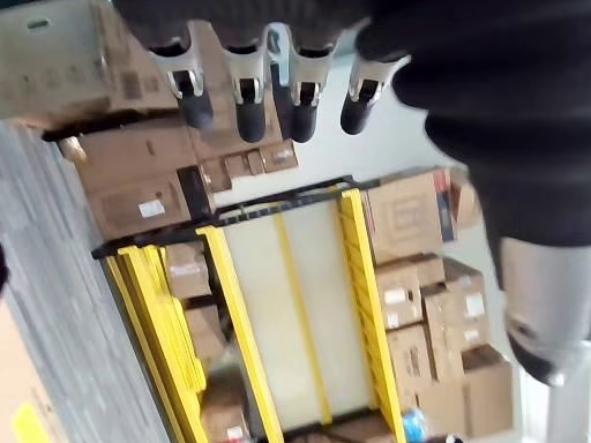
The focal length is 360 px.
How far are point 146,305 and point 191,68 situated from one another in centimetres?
171.0

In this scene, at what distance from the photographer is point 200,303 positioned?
5.698 feet

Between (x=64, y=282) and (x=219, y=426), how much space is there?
46.47 inches

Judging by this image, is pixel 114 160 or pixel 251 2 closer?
pixel 251 2

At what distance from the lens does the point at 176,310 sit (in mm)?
1656

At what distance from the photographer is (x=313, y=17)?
0.081 meters

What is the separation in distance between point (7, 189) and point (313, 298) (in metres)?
1.528

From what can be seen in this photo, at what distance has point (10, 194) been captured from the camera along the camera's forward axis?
1.048 meters

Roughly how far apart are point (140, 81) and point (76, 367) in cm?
96.5

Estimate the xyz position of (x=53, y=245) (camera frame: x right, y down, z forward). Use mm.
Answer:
(-837, 82, 1196)

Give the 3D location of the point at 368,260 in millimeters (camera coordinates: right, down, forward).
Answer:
(336, 179, 1671)

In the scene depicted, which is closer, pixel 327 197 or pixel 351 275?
pixel 327 197

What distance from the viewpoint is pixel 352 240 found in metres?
1.782

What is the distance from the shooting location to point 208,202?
1.645m

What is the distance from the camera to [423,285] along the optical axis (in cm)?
177.7

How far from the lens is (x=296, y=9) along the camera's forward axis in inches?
3.11

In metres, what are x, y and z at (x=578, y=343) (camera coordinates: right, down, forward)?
(0.173, 0.075, 0.227)

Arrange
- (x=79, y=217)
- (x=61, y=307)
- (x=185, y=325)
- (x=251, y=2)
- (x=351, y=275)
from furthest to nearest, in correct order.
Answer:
(x=351, y=275) → (x=185, y=325) → (x=79, y=217) → (x=61, y=307) → (x=251, y=2)

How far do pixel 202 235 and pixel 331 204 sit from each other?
0.737 m

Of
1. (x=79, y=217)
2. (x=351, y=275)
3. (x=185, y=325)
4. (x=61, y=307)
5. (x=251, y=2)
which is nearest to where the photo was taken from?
(x=251, y=2)

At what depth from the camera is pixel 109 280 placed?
5.033 feet

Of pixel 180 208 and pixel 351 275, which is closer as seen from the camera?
pixel 180 208

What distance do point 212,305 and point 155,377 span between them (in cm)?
48.4
